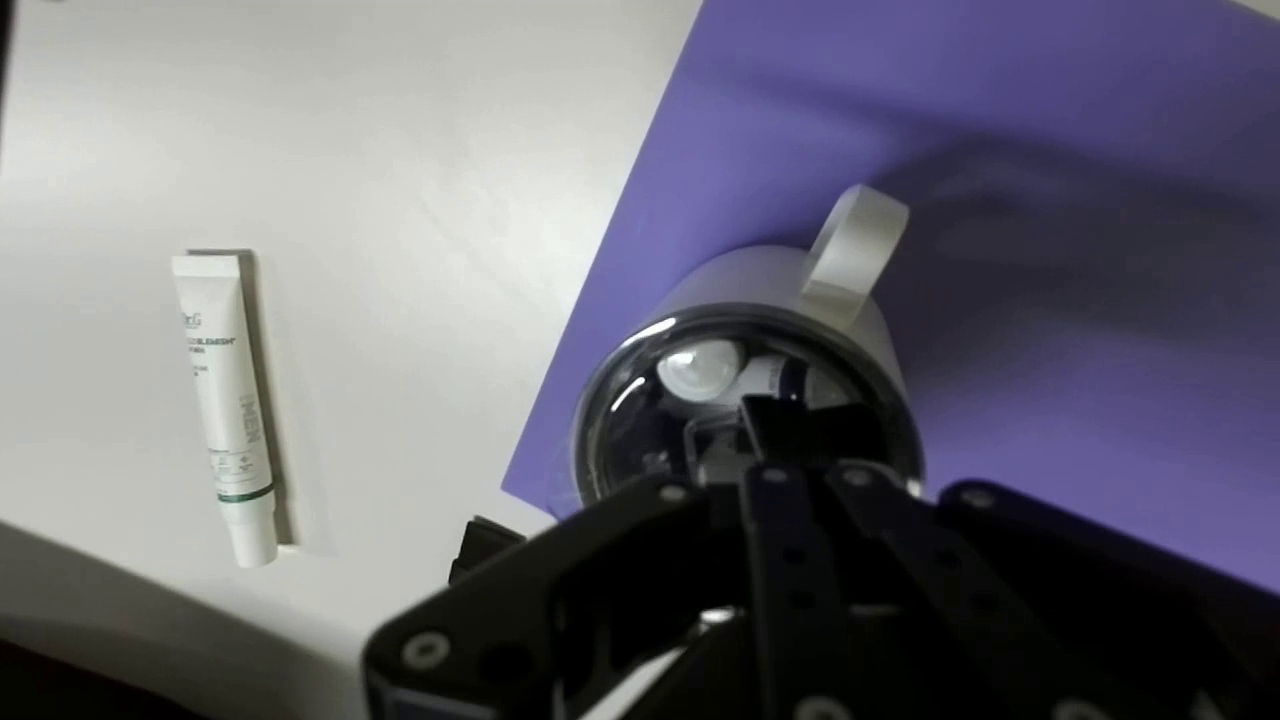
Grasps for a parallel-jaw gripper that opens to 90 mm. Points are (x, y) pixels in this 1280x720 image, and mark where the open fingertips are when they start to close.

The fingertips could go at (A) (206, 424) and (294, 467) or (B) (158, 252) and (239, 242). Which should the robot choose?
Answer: A

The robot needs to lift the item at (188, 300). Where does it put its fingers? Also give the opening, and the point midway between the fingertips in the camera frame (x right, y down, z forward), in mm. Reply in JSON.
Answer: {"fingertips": [[195, 424], [295, 392]], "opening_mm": 61, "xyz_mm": [-181, 20, 332]}

